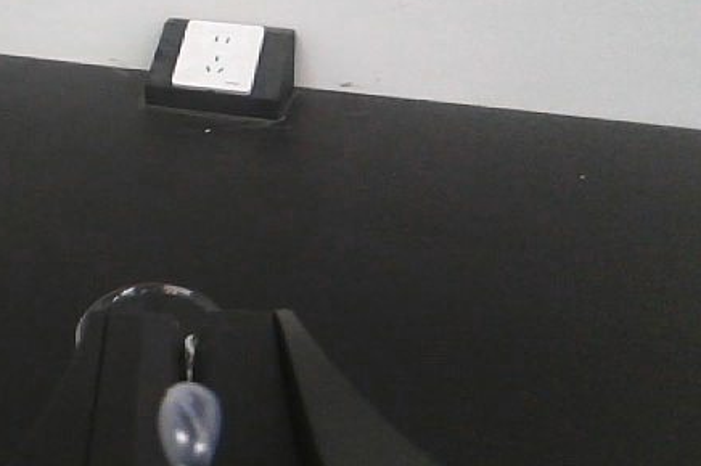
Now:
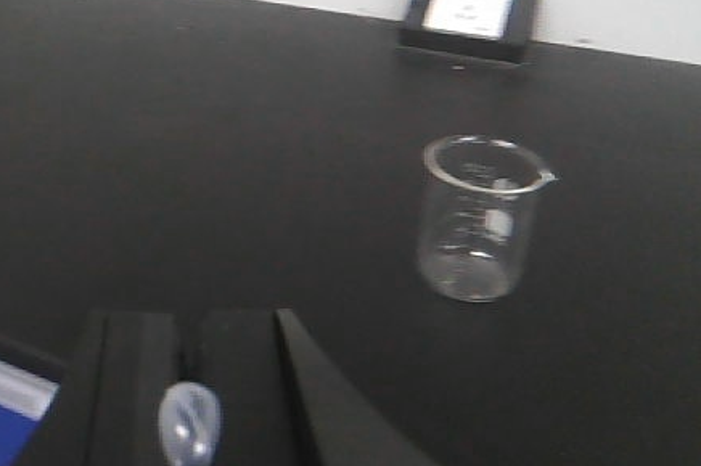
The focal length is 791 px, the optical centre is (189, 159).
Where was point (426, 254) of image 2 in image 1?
hidden
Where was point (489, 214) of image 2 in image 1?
hidden
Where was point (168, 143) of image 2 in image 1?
out of view
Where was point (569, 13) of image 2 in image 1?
[328, 54]
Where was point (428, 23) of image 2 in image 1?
[175, 78]
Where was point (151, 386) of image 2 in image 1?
on the gripper
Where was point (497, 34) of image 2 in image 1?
[249, 88]
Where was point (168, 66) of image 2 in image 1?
out of view
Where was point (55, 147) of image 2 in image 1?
out of view
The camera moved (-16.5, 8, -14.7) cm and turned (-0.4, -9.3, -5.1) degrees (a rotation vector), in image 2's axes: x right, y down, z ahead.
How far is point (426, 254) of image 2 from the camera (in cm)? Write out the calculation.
In image 1: hidden, so can't triangulate
Estimated depth ≈ 56.3 cm
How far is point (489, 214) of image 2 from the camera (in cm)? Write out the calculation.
In image 1: hidden, so can't triangulate
Estimated depth ≈ 51.4 cm
